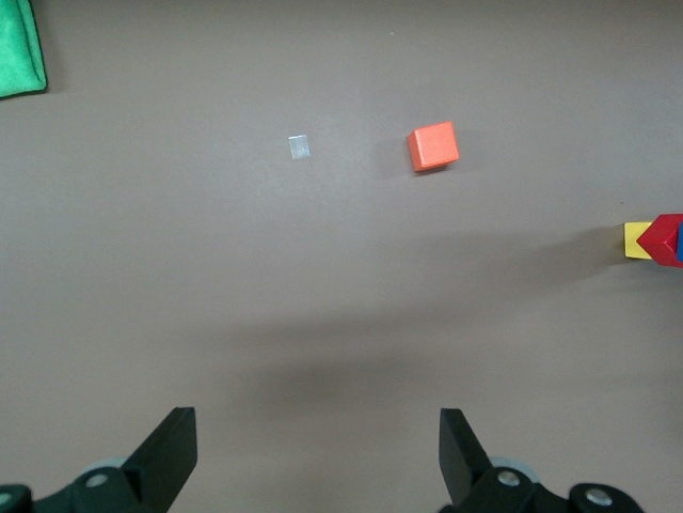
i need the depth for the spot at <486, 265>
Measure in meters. 0.587 m.
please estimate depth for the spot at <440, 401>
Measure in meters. 0.602 m.
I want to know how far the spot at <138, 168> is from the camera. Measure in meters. 0.554 m.
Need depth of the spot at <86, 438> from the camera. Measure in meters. 0.584 m.
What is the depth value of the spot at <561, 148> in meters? 0.578 m.
